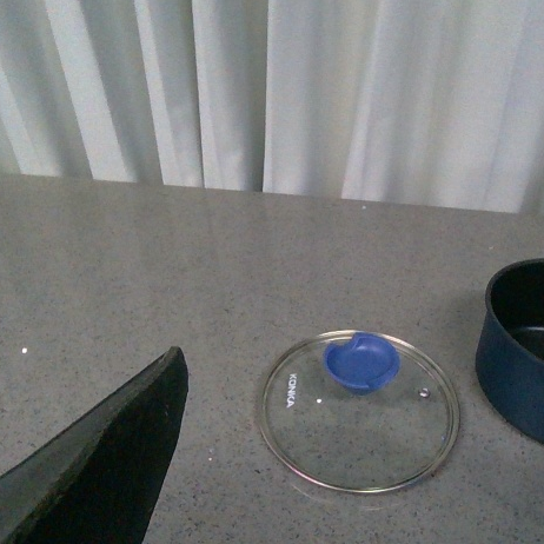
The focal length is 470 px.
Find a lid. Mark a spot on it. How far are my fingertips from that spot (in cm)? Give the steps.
Where the fingertips would meet: pixel (368, 367), depth ≈ 10.2 cm
Lid: pixel (369, 425), depth ≈ 38.2 cm
Ahead = object depth - fingertip depth = 38.2 - 10.2 = 28.0 cm
Right of the fingertips ≈ 2.5 cm
Down from the fingertips ≈ 10.7 cm
Distance = √(ahead² + right² + down²) = √(28.0² + 2.5² + 10.7²) = 30.1 cm
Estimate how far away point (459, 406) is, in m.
0.40
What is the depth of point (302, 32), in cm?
61.9
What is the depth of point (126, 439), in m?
0.08
